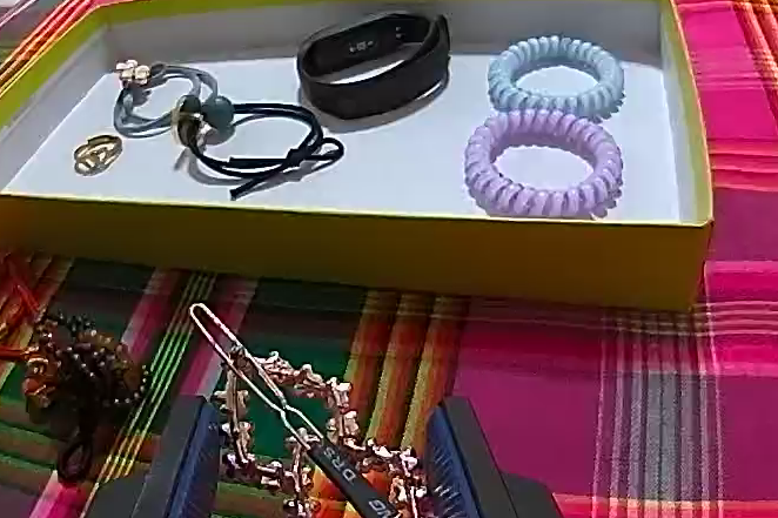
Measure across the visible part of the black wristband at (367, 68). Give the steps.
True size ≈ 6.1 cm
Edges: (303, 87), (450, 44)
Size in the image = √((450 − 303)² + (87 − 44)²) = 153 px
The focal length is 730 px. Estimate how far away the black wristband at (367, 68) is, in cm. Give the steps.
Depth = focal length × true size / size in the image = 730 × 6.1 / 153 = 29.1 cm
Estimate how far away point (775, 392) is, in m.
0.160
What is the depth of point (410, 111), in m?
0.275
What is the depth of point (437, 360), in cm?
19.3
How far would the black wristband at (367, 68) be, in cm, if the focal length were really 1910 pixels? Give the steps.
Depth = focal length × true size / size in the image = 1910 × 6.1 / 153 = 76.2 cm
